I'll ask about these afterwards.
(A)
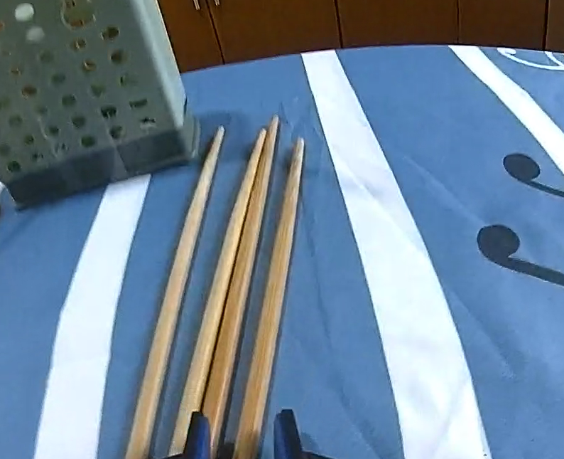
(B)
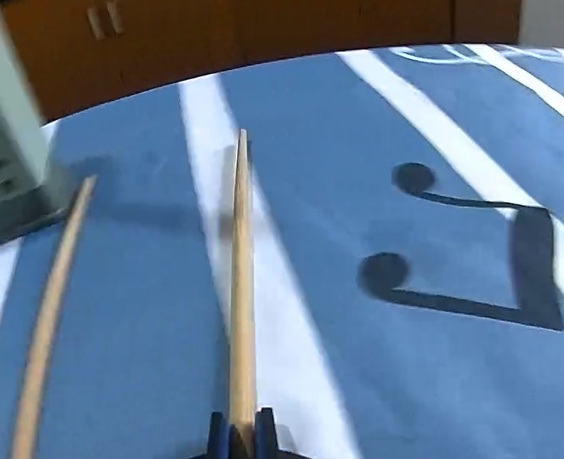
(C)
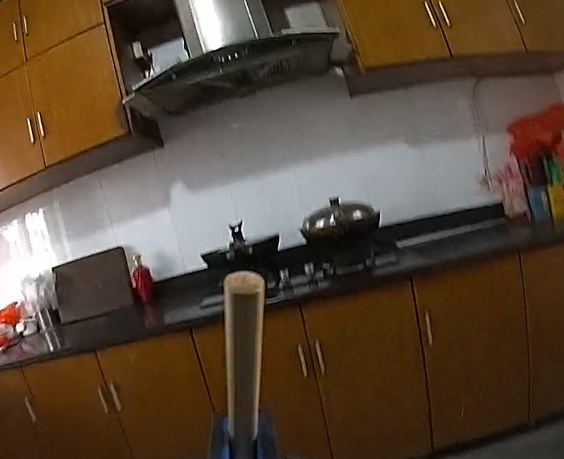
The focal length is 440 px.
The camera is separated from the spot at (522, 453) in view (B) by 10 cm.
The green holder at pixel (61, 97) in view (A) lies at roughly 21 cm from the camera.
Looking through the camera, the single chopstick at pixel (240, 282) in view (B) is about 16 cm away.
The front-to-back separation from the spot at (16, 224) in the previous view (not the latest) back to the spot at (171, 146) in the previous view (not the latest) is 5 cm.
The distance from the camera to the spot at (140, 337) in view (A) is 16 cm.
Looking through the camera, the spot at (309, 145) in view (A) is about 24 cm away.
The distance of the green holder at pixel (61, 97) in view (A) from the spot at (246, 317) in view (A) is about 16 cm.
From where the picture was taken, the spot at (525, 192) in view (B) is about 20 cm away.
